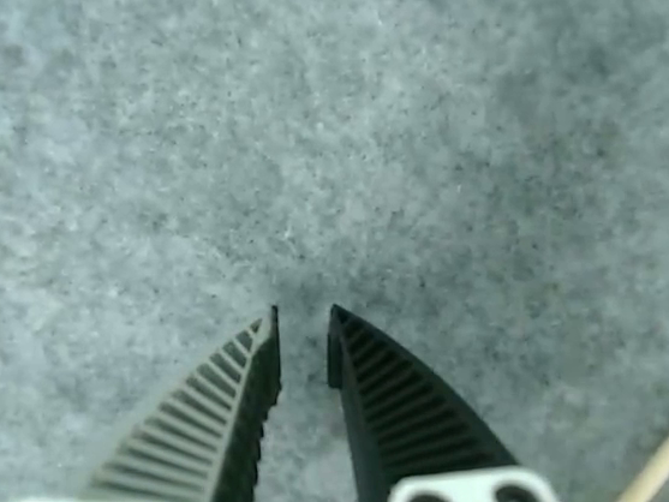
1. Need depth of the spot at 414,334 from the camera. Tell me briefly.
Around 13.5 centimetres.
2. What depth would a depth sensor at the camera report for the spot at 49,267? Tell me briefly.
The spot at 49,267 sits about 12.3 centimetres away.
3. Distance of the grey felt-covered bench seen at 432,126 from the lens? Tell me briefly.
I'd estimate 12.6 centimetres.
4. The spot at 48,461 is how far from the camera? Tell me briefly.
Around 13.2 centimetres.
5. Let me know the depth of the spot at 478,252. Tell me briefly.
Approximately 13.3 centimetres.
